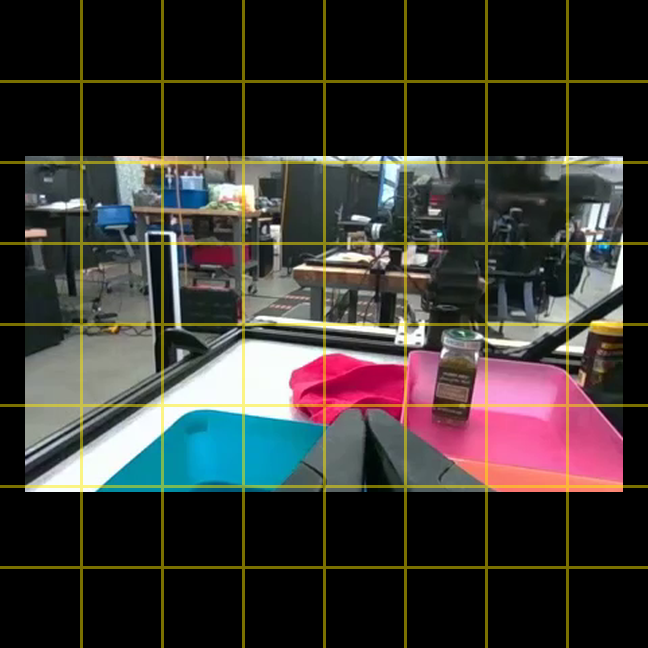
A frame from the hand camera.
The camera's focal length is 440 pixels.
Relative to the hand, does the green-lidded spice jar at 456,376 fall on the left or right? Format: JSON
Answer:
{"value": "right"}
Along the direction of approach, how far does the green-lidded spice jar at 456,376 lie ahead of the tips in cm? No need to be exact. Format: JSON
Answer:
{"value_cm": 36}
